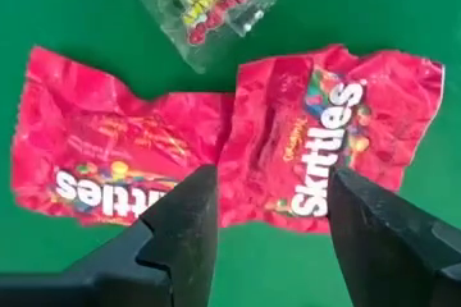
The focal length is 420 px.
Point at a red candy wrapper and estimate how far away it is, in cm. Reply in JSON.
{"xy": [336, 108], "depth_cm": 14.2}
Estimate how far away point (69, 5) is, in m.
0.142
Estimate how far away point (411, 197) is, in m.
0.171
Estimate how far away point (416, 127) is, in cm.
14.6
